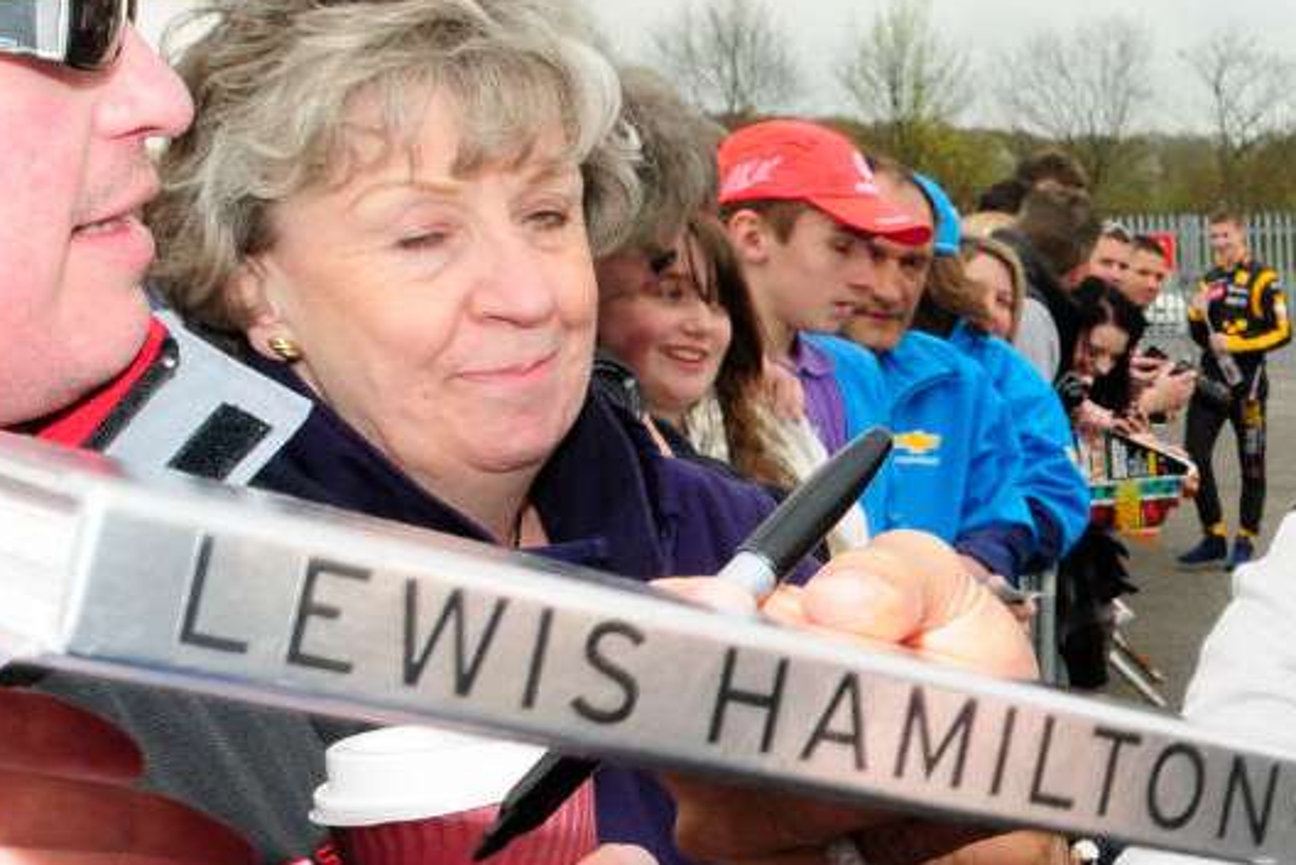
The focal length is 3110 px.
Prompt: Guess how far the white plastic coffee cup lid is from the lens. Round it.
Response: approximately 0.9 metres

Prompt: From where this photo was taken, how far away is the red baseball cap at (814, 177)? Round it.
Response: approximately 3.0 metres

